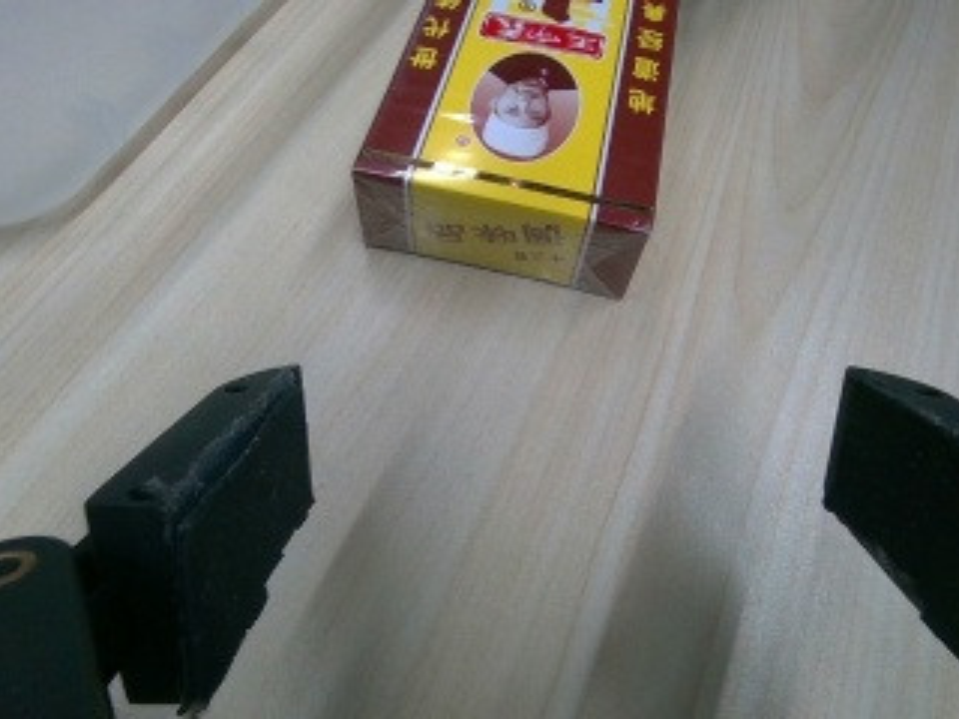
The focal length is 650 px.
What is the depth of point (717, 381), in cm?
13.6
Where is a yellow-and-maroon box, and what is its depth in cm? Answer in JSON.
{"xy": [504, 169], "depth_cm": 12.5}
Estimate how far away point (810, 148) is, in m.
0.172
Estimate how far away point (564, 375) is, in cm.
13.4
